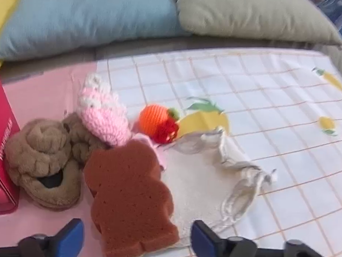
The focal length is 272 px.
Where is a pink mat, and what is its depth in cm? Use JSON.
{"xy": [41, 91], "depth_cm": 45.3}
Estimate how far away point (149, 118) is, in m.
0.323
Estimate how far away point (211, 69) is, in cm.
44.7
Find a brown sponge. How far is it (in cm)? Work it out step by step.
Location: (133, 198)
Endpoints: (91, 212), (168, 187)
Size in the image = √((168 - 91)² + (212 - 187)²) = 81 px
Physical size ≈ 7.3 cm
Depth = focal length × physical size / size in the image = 272 × 7.3 / 81 = 24.5 cm
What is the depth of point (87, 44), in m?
0.534
